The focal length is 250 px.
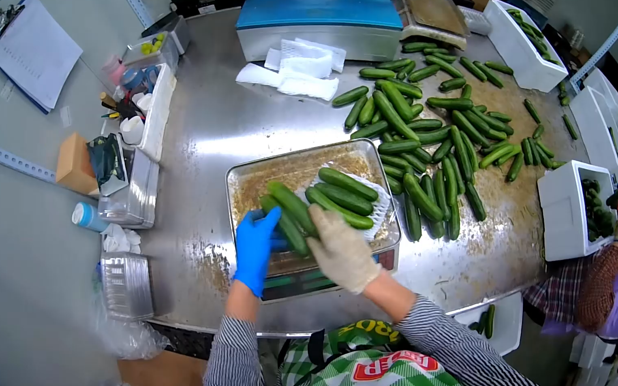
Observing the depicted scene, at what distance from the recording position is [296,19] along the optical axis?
59.3 centimetres

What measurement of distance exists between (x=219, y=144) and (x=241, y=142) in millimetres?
68

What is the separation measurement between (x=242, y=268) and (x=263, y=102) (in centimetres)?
53.1

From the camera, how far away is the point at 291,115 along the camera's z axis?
2.256 ft

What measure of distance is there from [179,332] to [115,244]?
324 millimetres

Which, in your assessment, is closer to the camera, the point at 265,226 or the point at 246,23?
the point at 265,226

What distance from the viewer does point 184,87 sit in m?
0.77

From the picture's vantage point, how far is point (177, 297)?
555 millimetres

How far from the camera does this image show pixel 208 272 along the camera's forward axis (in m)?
0.57

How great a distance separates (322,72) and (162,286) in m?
0.79

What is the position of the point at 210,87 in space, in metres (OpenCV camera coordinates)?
(-0.344, -0.363, 0.756)

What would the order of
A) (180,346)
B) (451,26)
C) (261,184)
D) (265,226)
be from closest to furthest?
(265,226) → (261,184) → (180,346) → (451,26)

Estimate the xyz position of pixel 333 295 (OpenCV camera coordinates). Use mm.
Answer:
(57, 242, 550)

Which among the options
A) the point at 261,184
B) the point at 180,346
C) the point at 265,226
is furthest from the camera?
the point at 180,346

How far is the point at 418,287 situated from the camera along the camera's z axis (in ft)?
1.82

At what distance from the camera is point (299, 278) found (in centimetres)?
50.5

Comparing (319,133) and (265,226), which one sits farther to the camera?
(319,133)

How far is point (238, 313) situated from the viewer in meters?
0.33

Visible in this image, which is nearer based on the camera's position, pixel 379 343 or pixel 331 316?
pixel 379 343

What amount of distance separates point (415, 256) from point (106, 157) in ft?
2.66

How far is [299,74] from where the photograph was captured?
0.70 m

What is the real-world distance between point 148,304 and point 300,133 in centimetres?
63.7

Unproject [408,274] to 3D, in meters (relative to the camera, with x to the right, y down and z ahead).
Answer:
(0.248, 0.208, 0.567)
